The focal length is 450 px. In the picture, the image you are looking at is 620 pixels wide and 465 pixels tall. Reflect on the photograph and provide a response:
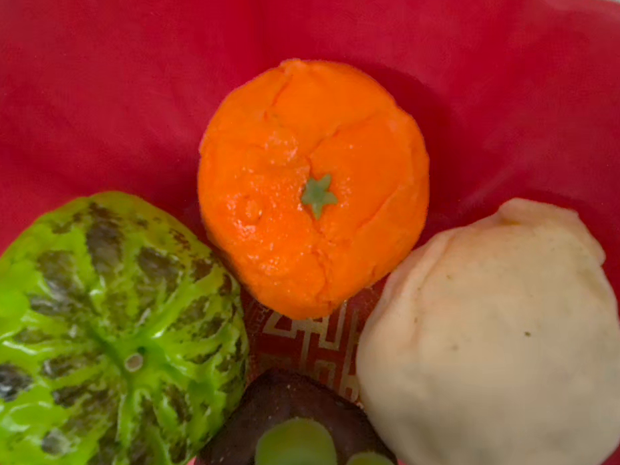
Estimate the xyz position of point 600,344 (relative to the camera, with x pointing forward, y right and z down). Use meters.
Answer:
(0.105, 0.069, 0.025)

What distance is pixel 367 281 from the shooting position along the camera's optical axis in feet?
0.404

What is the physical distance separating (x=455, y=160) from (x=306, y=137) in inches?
2.78

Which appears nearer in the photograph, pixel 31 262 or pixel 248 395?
pixel 31 262

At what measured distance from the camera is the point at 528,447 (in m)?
0.109

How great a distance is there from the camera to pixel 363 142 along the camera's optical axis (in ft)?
0.374

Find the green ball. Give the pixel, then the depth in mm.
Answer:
[100,346], 101 mm

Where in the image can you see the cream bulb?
(496, 362)

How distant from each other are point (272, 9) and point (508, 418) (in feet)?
0.398

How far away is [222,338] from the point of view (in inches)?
4.44

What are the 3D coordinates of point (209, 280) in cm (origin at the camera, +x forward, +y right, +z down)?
(11.4, -2.6, 1.2)

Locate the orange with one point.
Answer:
[312, 186]

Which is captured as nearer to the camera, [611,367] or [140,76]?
[611,367]

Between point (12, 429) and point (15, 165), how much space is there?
0.067 m

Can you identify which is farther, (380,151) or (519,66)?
(519,66)

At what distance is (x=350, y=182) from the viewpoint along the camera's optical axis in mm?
114

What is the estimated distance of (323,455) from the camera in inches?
3.56

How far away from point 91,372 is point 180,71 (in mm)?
83

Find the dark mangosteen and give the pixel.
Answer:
(282, 411)

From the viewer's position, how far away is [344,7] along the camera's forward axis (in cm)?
13.5

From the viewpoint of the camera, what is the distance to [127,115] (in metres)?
0.137
